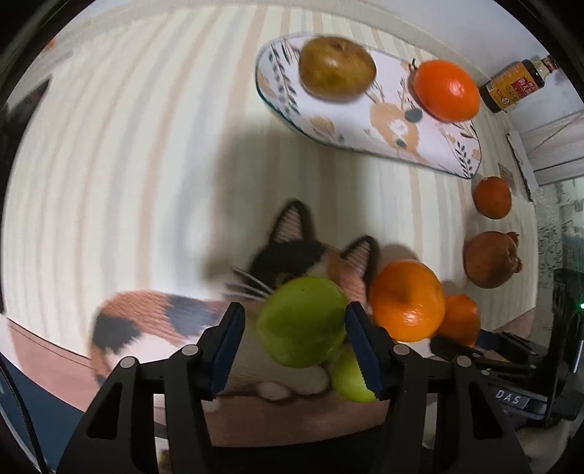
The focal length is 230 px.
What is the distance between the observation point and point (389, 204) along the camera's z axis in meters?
0.19

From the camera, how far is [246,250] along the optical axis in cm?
16.3

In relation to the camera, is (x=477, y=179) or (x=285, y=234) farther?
(x=477, y=179)

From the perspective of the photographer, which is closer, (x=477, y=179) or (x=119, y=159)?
(x=119, y=159)

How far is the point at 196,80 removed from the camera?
16.0 centimetres

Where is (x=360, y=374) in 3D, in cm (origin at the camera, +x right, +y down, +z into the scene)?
(4.5, 8.7, 13.1)

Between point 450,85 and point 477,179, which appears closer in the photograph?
point 450,85

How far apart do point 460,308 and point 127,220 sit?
297 mm

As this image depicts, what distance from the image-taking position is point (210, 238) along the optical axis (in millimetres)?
159

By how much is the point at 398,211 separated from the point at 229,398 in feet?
0.73

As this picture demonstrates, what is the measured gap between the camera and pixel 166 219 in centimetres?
15.3

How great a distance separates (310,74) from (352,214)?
4.83 inches

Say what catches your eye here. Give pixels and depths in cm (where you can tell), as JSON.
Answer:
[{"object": "dark sauce bottle", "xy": [518, 85]}, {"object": "green fruit", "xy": [302, 321], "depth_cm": 12.0}, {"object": "cat-shaped mat", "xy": [153, 314], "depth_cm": 14.6}, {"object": "orange", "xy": [446, 90], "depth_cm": 14.7}, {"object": "decorated oval plate", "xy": [383, 119], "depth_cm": 18.6}, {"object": "brownish apple", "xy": [338, 68], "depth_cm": 12.7}]

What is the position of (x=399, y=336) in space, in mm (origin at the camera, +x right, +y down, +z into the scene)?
(76, 64, 139)

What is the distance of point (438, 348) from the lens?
0.15 meters

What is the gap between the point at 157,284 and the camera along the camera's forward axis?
0.488 feet

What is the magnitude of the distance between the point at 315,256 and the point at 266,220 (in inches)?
1.86

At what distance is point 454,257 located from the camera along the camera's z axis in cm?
20.3
